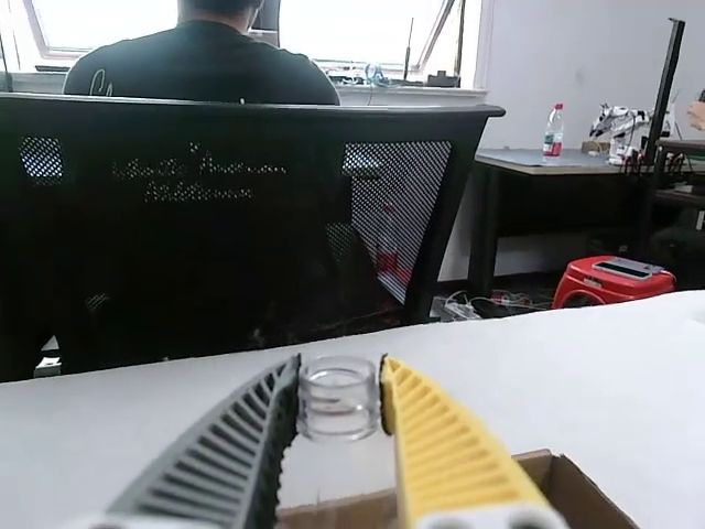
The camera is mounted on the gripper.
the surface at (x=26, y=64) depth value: 6 feet
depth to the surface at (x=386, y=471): 1 foot
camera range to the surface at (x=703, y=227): 5 feet
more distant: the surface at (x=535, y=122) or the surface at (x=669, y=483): the surface at (x=535, y=122)
